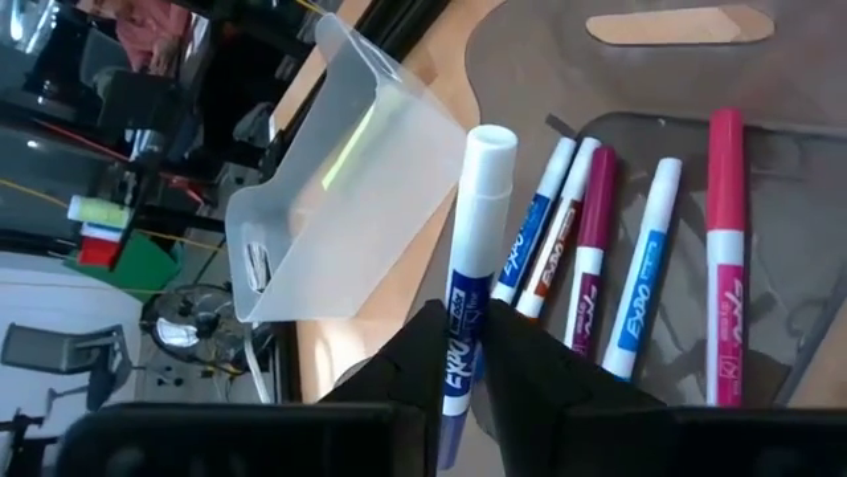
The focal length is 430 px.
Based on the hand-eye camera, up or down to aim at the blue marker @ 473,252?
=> Up
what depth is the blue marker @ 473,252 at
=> 8.9 centimeters
